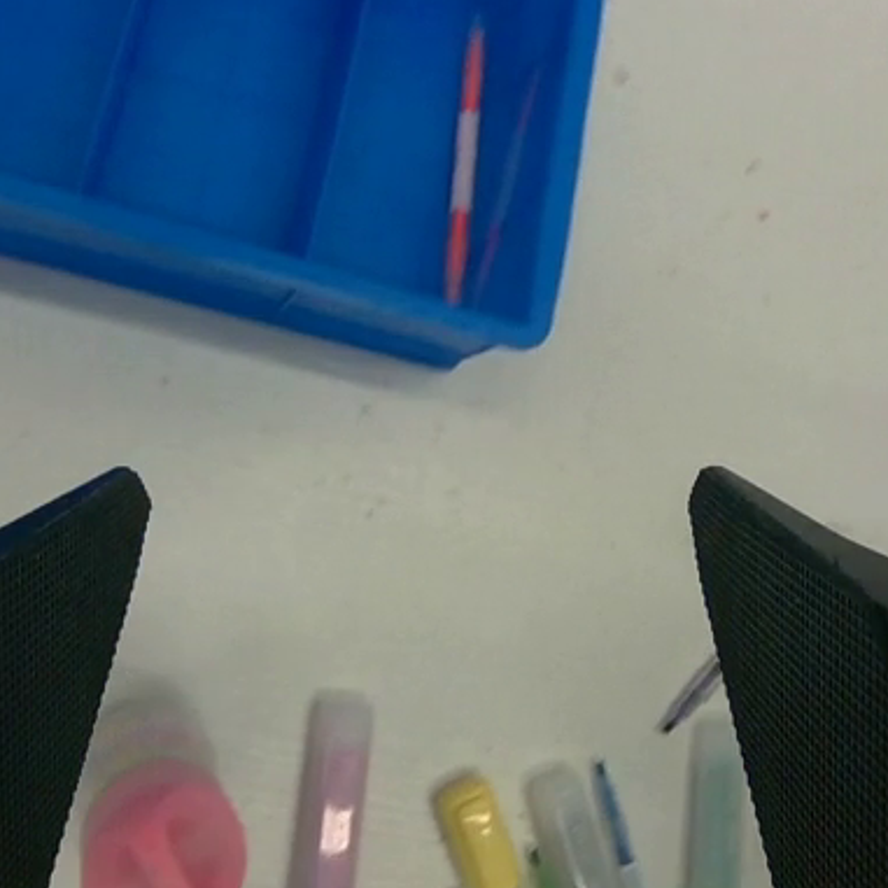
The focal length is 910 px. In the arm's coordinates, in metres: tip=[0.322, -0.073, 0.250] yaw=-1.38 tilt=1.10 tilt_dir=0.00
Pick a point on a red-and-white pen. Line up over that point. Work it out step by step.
Red-and-white pen: at (464, 164)
Where the gripper would land: (223, 565)
Gap right in the picture ≈ 0.097 m
Gap up in the picture ≈ 0.182 m
Picture right, in the arm's axes = (cos(yaw), sin(yaw)) = (cos(-1.38), sin(-1.38)) = (0.190, -0.982)
Picture up, in the arm's axes = (-sin(yaw), cos(yaw)) = (0.982, 0.190)
Move = gap right × picture right + gap up × picture up = 0.097 × (0.190, -0.982) + 0.182 × (0.982, 0.190) = (0.197, -0.061) m
Goal = tip + move = (0.322, -0.073) + (0.197, -0.061) = (0.519, -0.134) m
Length of the move = √(0.197² + (-0.061)²) = 0.206 m
Lined up already (within 0.02 m)? 0.206 ≥ 0.02, so no
